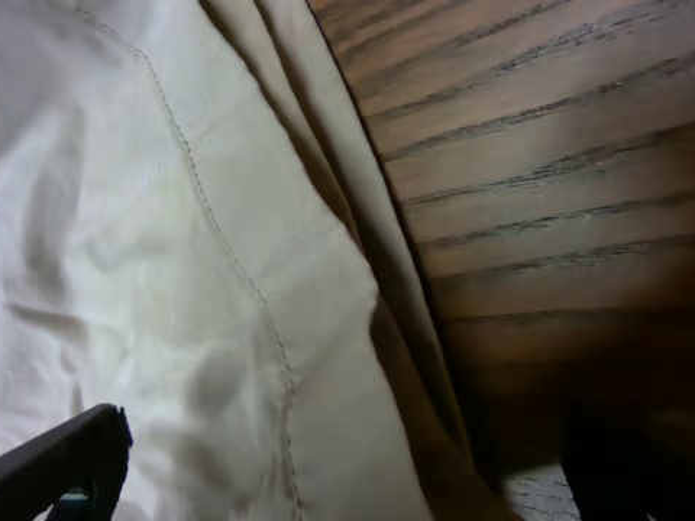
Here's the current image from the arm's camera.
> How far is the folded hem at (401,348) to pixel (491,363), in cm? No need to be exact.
Looks like 2 centimetres.
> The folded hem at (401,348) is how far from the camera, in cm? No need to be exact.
11 centimetres.
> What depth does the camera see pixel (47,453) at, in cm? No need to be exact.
Somewhere near 7 centimetres.
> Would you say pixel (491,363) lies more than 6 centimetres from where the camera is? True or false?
true
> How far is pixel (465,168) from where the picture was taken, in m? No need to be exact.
Approximately 0.10 metres.
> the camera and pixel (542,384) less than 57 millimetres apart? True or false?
false
